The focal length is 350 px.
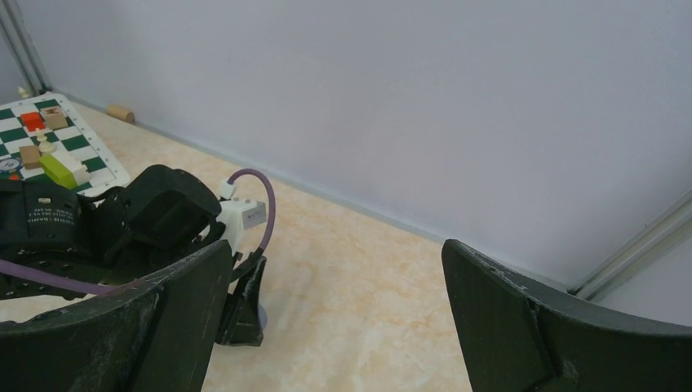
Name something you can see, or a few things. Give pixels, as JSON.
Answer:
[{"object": "case", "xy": [263, 318]}]

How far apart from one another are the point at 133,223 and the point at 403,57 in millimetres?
406

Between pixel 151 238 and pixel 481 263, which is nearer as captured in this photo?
pixel 481 263

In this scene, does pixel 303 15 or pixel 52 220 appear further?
pixel 303 15

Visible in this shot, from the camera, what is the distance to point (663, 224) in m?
0.516

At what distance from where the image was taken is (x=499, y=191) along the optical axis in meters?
0.589

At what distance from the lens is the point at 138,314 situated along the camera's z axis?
80 mm

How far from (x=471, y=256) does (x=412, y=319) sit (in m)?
0.452

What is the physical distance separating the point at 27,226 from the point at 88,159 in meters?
0.484

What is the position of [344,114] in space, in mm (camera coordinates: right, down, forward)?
(-3, -141, 595)

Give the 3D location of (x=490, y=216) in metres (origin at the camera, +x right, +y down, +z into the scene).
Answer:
(0.257, 0.031, 0.627)

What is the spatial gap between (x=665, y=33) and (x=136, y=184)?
0.571m

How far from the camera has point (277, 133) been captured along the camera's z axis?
666 millimetres

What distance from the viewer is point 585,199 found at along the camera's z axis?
54.9 centimetres

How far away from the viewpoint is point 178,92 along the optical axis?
0.681m

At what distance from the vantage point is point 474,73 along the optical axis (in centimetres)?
48.7

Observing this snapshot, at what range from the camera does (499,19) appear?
1.436 ft
